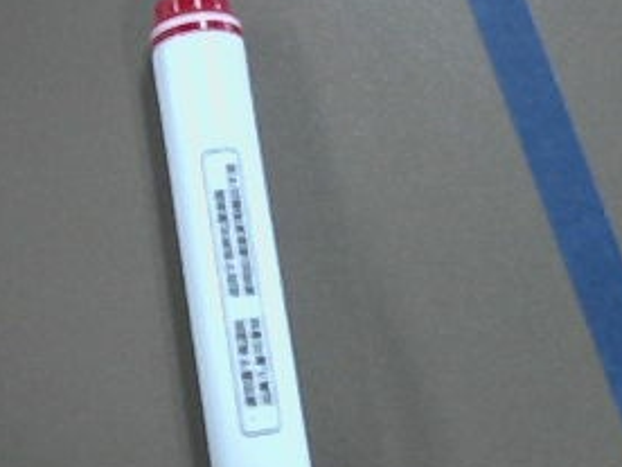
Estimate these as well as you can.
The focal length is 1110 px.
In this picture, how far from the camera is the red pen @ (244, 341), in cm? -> 17.8 centimetres
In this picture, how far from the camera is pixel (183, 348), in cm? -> 18.8 centimetres
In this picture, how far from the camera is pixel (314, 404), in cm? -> 18.6 centimetres
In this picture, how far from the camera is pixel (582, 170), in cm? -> 19.5 centimetres
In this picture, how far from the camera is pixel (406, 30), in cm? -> 20.1 centimetres
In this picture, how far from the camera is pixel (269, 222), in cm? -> 18.3 centimetres
